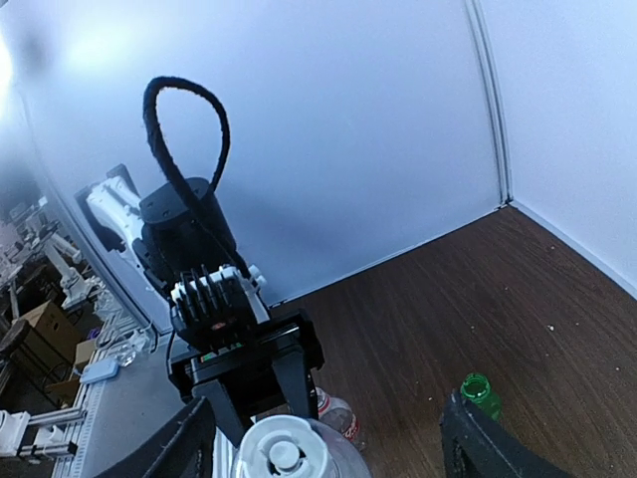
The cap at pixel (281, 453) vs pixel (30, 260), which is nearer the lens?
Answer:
The cap at pixel (281, 453)
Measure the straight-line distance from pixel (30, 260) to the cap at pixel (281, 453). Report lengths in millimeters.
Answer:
3824 millimeters
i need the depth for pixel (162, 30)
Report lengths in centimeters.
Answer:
50.8 centimeters
